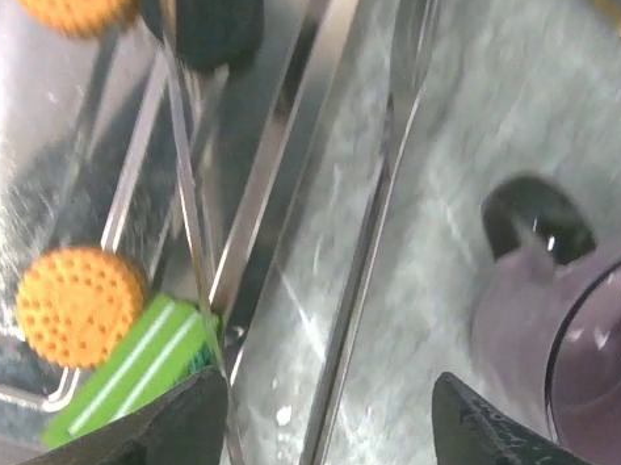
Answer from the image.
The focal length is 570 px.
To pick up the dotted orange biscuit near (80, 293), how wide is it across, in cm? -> Probably around 4.4 centimetres.
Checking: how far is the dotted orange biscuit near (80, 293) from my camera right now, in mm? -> 222 millimetres, roughly.
